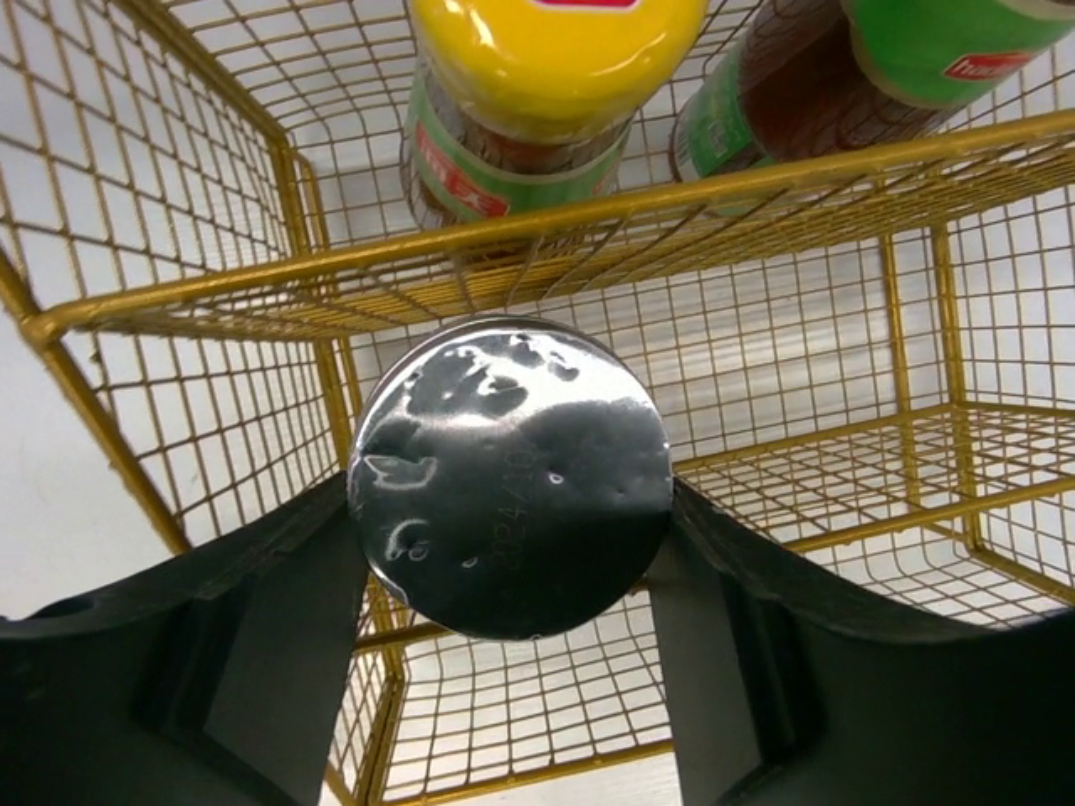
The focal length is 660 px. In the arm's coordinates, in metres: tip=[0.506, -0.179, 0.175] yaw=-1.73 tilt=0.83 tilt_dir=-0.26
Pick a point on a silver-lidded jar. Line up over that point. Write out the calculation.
Silver-lidded jar: pixel (509, 474)
Spot straight below the gripper: (506, 487)
Gap right in the image: about -0.002 m
Gap up in the image: about 0.009 m
Image right, in the arm's axes = (cos(yaw), sin(yaw)) = (cos(-1.73), sin(-1.73)) = (-0.159, -0.987)
Image up, in the arm's axes = (-sin(yaw), cos(yaw)) = (0.987, -0.159)
Move = gap right * image right + gap up * image up = -0.002 * (-0.159, -0.987) + 0.009 * (0.987, -0.159) = (0.009, 0.001) m
Target = tip + move = (0.506, -0.179) + (0.009, 0.001) = (0.515, -0.178) m
Distance to move = sqrt(0.009^2 + 0.001^2) = 0.009 m
Lined up to begin with (within 0.02 m)? 0.009 < 0.02, so yes
